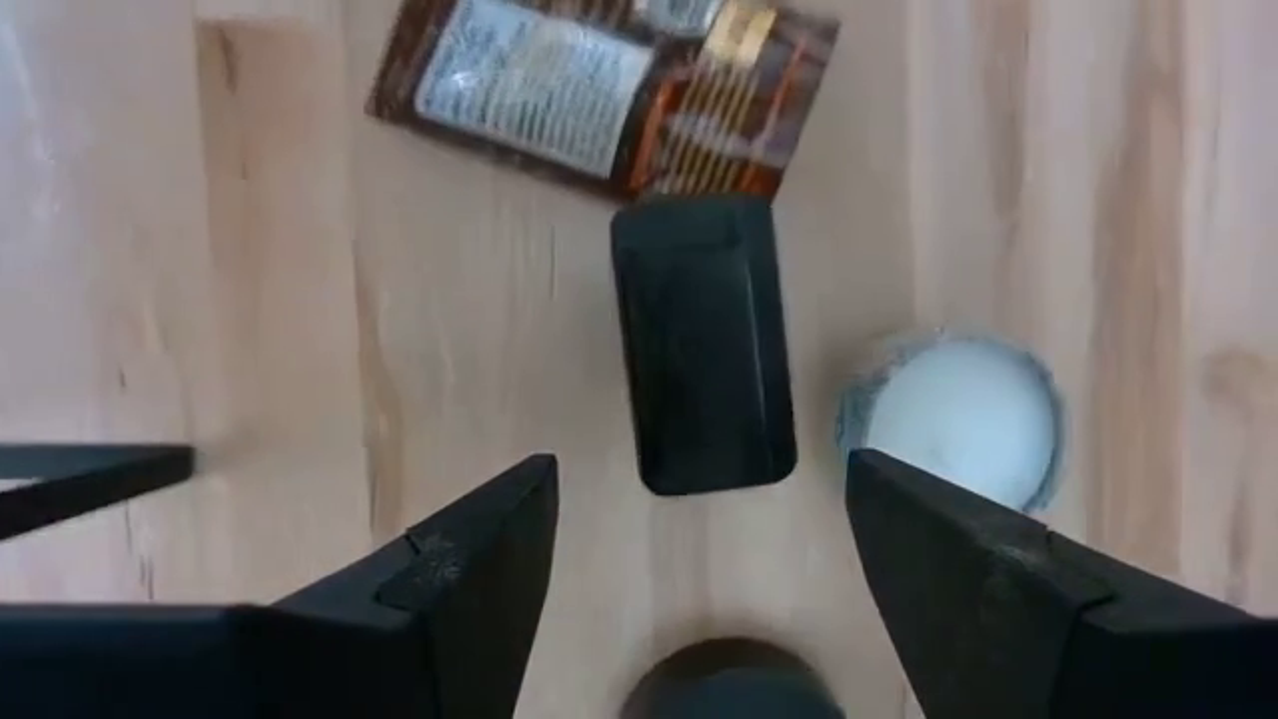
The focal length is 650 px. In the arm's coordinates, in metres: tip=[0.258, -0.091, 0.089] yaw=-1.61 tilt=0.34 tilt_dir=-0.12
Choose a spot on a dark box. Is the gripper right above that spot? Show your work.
Dark box: at (699, 340)
Spot straight below the gripper: (695, 466)
Offset right in the picture ≈ 0.000 m
Offset up in the picture ≈ 0.024 m
Picture right, in the arm's axes = (cos(yaw), sin(yaw)) = (cos(-1.61), sin(-1.61)) = (-0.039, -0.999)
Picture up, in the arm's axes = (-sin(yaw), cos(yaw)) = (0.999, -0.039)
Move = offset right × picture right + offset up × picture up = 0.000 × (-0.039, -0.999) + 0.024 × (0.999, -0.039) = (0.024, -0.001) m
New position = tip + move = (0.258, -0.091) + (0.024, -0.001) = (0.282, -0.092) m
Distance to move = √(0.024² + (-0.001)²) = 0.024 m
Lined up (within 0.02 m)? 0.024 ≥ 0.02, so no
